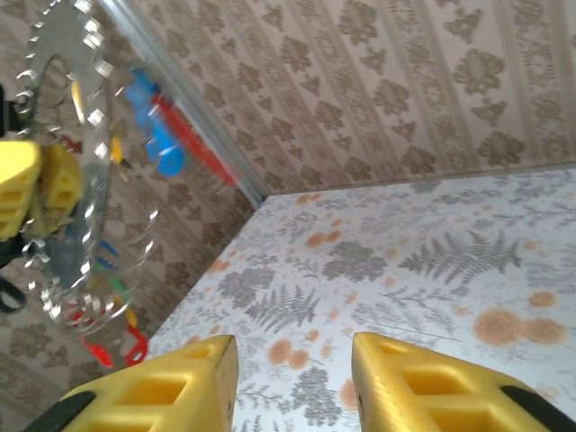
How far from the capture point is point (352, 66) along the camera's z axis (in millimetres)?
603

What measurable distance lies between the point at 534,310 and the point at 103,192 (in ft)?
1.397

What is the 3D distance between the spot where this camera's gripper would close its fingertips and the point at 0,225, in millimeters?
205

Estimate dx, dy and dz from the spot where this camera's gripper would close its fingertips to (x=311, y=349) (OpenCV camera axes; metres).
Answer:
(0.029, 0.153, 0.401)

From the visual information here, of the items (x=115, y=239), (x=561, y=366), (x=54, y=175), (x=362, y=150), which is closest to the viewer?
(x=54, y=175)

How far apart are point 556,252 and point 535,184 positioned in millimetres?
133

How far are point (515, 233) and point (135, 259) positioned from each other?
0.747 metres

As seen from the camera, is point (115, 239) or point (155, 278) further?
point (155, 278)

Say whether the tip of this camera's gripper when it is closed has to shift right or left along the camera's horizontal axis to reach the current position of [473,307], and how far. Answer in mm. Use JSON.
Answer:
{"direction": "right", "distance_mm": 215}

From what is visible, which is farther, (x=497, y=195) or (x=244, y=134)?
(x=244, y=134)

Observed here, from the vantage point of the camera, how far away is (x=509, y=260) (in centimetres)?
43.2

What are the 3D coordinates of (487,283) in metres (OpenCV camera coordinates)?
(0.240, 0.082, 0.426)

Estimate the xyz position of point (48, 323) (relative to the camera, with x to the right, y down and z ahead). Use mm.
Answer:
(-482, 214, 690)

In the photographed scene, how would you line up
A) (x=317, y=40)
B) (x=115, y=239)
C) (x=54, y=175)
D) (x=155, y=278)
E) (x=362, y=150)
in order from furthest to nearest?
(x=155, y=278), (x=115, y=239), (x=362, y=150), (x=317, y=40), (x=54, y=175)

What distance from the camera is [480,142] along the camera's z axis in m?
0.574

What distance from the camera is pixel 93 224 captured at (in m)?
0.124

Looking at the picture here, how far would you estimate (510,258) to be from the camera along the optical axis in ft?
1.421

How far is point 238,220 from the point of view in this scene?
1.009 m

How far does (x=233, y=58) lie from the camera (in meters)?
0.737

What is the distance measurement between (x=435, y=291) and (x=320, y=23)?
0.456m

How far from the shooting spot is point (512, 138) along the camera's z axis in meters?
0.541

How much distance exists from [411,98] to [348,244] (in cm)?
27.0

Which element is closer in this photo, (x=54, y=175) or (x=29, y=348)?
(x=54, y=175)

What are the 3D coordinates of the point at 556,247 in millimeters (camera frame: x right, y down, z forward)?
(315, 38, 411)

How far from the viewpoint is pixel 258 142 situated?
895mm

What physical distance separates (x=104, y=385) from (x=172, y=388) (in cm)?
1.3

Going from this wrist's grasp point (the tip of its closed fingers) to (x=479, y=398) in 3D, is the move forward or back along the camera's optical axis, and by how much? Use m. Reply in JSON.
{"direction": "back", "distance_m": 0.034}
